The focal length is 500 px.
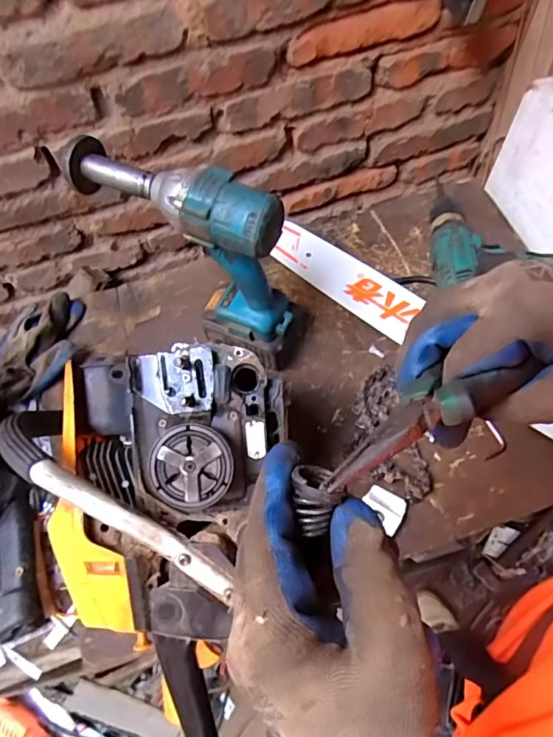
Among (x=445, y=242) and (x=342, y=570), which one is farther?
(x=445, y=242)

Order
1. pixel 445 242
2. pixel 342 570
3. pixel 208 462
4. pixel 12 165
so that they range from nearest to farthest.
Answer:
pixel 342 570, pixel 208 462, pixel 445 242, pixel 12 165

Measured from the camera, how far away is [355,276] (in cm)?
68.6

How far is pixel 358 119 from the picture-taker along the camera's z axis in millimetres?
840

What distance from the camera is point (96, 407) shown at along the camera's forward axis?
1.476ft

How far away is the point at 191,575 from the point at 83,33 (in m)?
0.62

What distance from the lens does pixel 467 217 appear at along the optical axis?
721 mm

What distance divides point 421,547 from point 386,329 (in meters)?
0.27

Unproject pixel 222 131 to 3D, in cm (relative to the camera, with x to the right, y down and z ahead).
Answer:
(-8.3, -36.3, 81.0)

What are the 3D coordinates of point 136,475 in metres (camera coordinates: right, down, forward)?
(-0.122, 0.094, 0.434)

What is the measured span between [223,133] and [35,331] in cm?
41.3

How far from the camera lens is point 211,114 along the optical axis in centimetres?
77.9

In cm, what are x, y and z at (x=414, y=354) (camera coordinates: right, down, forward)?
(7.4, -0.7, 27.3)

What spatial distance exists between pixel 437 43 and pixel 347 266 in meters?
0.39

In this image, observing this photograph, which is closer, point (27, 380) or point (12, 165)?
point (27, 380)

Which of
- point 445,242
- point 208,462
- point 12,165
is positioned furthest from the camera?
point 12,165

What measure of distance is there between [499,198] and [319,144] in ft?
1.00

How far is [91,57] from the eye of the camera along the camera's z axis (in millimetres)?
651

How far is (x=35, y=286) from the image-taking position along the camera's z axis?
3.019 ft

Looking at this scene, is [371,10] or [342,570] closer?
[342,570]

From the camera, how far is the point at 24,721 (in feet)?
3.42

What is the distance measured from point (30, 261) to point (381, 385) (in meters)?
0.64

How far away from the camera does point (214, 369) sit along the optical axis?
1.434 feet
